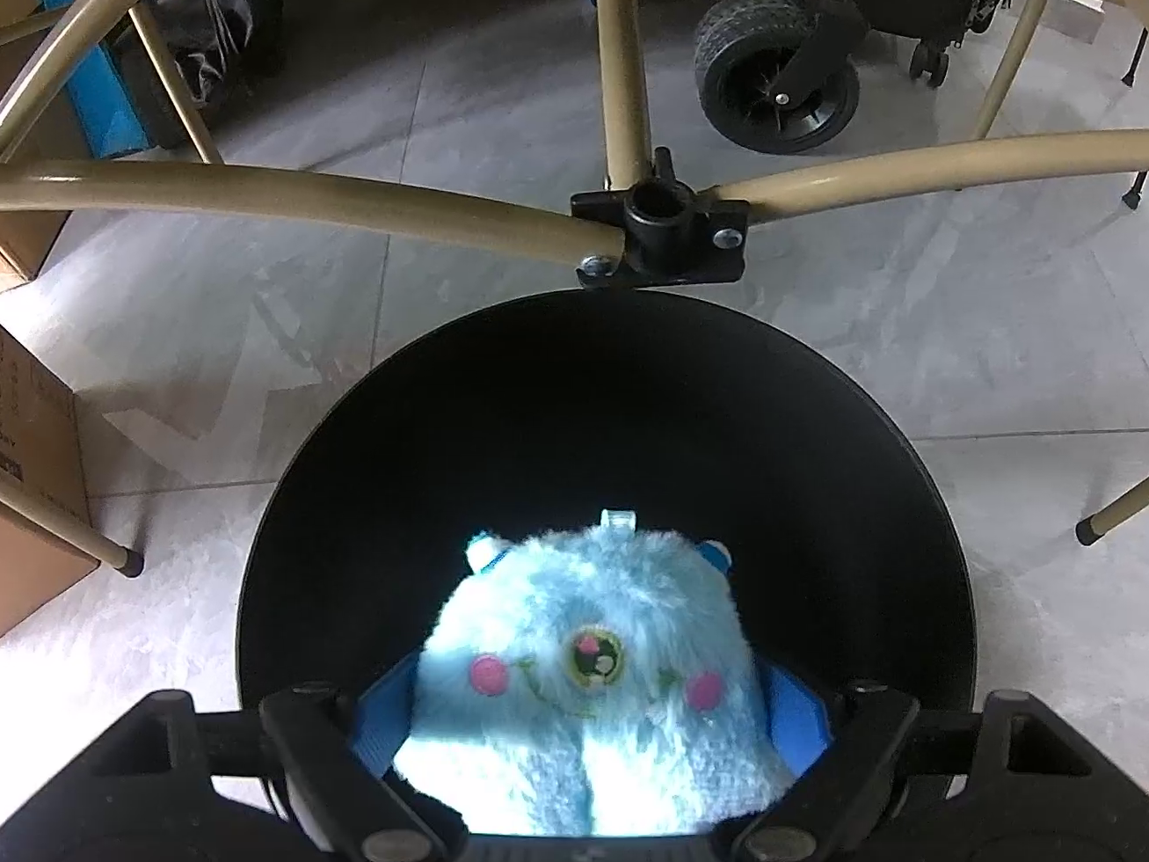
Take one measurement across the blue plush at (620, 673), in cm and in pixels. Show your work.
Real size ≈ 6.7 cm
Edge pixels: (417, 678), (758, 671)
Size in the image = sqrt((758 - 417)^2 + (678 - 671)^2) = 341 px
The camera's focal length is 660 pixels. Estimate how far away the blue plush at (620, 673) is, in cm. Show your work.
Distance from the camera = focal length * real size / size in the image = 660 * 6.7 / 341 = 13.0 cm
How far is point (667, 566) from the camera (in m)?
0.129
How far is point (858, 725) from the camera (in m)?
0.085
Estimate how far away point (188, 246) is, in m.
0.594
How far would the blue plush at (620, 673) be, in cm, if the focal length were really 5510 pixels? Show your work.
Distance from the camera = focal length * real size / size in the image = 5510 * 6.7 / 341 = 108.3 cm
